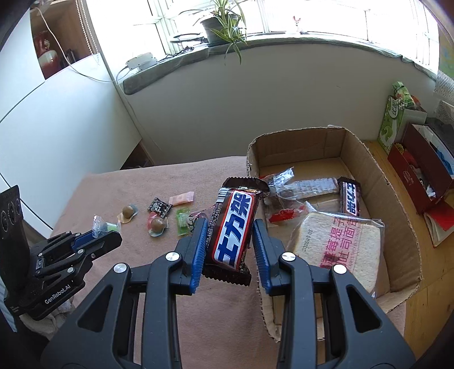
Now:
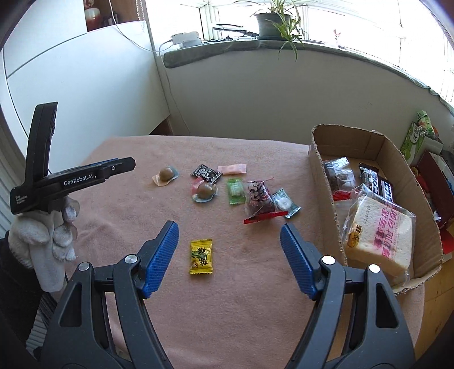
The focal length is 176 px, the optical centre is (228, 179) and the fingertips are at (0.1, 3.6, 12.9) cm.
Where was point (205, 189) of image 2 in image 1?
[156, 224]
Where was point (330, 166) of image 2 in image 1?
[271, 183]
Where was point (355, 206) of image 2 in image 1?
[298, 229]
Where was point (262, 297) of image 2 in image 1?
[207, 321]
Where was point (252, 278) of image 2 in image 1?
[198, 304]
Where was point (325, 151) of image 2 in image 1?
[275, 161]
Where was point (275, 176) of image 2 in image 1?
[220, 201]
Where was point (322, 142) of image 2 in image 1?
[269, 152]
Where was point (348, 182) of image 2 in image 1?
[294, 199]
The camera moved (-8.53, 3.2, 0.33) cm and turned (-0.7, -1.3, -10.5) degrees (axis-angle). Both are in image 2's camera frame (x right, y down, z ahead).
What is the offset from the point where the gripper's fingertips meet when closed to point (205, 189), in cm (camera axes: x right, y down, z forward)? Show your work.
In image 1: (156, 224)
Lens distortion: too large to triangulate
Estimated depth ≈ 25.3 cm
Right of the camera = (x - centre x) * depth / focal length = (205 - 228) * 25.3 / 176 = -3.3 cm
Down from the camera = (y - centre y) * depth / focal length = (189 - 179) * 25.3 / 176 = 1.4 cm
Offset = (right, down, depth) - fingertips = (-3.3, 1.4, 25.3) - (0.1, 3.6, 12.9) = (-3.4, -2.2, 12.4) cm
Between the fingers? no
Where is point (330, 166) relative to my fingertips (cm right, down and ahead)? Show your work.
In image 1: (271, 183)
Lens distortion: too large to triangulate
Estimated depth ≈ 21.8 cm
Right of the camera ≈ 14.5 cm
Down from the camera ≈ -1.9 cm
Offset = (right, down, depth) - fingertips = (14.5, -1.9, 21.8) - (0.1, 3.6, 12.9) = (14.4, -5.5, 8.9) cm
Between the fingers? no
